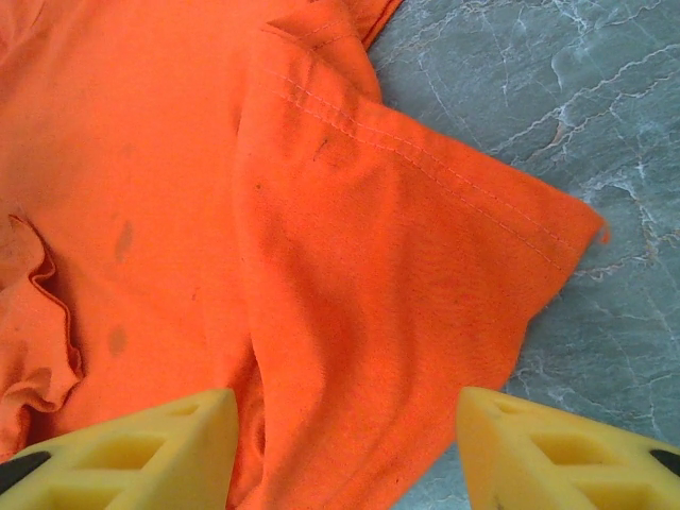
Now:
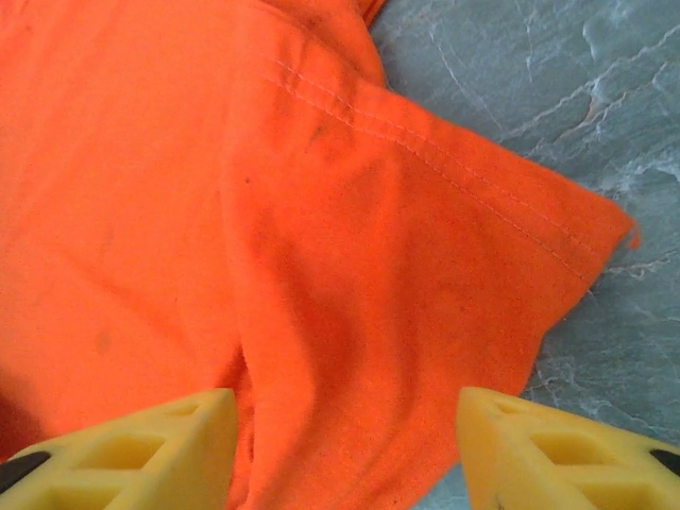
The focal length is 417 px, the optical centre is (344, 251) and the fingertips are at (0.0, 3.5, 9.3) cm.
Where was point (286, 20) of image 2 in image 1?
[296, 43]
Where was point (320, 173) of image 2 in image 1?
[326, 180]
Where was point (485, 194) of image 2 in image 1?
[474, 198]
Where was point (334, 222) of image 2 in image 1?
[338, 224]
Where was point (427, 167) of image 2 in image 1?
[423, 174]
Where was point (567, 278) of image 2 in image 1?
[549, 272]
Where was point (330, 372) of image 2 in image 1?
[336, 362]
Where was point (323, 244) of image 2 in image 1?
[329, 245]
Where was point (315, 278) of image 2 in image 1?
[321, 276]
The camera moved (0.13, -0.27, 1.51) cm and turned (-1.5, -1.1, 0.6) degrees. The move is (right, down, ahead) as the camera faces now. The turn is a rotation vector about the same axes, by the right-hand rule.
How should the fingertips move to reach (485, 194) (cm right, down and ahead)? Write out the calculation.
Match in image 1: (474, 198)
Lens distortion: small
Corrected for the turn = (474, 198) rotated by (1.5, 1.1, -0.6) degrees = (483, 185)
Parallax in y = 185 - 194 = -9 px, too small to triangulate
Depth by eye ≈ 13.0 cm
Right of the camera = (x - centre x) · depth / focal length = (485 - 344) · 13.0 / 417 = 4.4 cm
Down from the camera = (y - centre y) · depth / focal length = (194 - 251) · 13.0 / 417 = -1.8 cm
Offset = (right, down, depth) - fingertips = (4.4, -1.8, 13.0) - (0.0, 3.5, 9.3) = (4.4, -5.3, 3.7) cm
Is that point where the fingertips would close? no
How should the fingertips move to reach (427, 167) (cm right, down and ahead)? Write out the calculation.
Match in image 1: (423, 174)
Lens distortion: small
Corrected for the turn = (423, 174) rotated by (1.5, 1.1, -0.6) degrees = (431, 161)
Parallax in y = 161 - 167 = -6 px, too small to triangulate
Depth by eye ≈ 13.1 cm
Right of the camera = (x - centre x) · depth / focal length = (427 - 344) · 13.1 / 417 = 2.6 cm
Down from the camera = (y - centre y) · depth / focal length = (167 - 251) · 13.1 / 417 = -2.6 cm
Offset = (right, down, depth) - fingertips = (2.6, -2.6, 13.1) - (0.0, 3.5, 9.3) = (2.6, -6.1, 3.8) cm
Is that point where the fingertips would close? no
